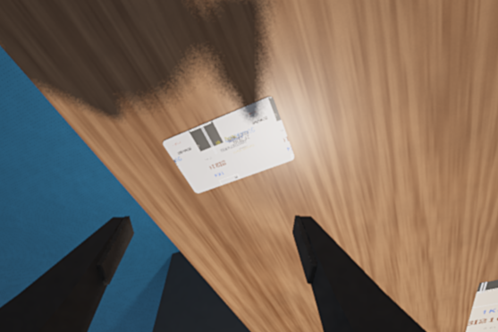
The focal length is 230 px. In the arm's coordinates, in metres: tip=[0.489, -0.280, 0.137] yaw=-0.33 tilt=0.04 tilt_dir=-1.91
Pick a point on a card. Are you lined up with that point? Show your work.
Card: pixel (232, 146)
Spot straight below the gripper: (219, 151)
Gap right in the picture ≈ 0.009 m
Gap up in the picture ≈ 0.004 m
Picture right, in the arm's axes = (cos(yaw), sin(yaw)) = (cos(-0.33), sin(-0.33)) = (0.946, -0.324)
Picture up, in the arm's axes = (-sin(yaw), cos(yaw)) = (0.324, 0.946)
Move = gap right × picture right + gap up × picture up = 0.009 × (0.946, -0.324) + 0.004 × (0.324, 0.946) = (0.010, 0.001) m
Target = tip + move = (0.489, -0.280) + (0.010, 0.001) = (0.499, -0.279) m
Distance to move = √(0.010² + 0.001²) = 0.010 m
Lined up (within 0.02 m)? 0.010 < 0.02, so yes
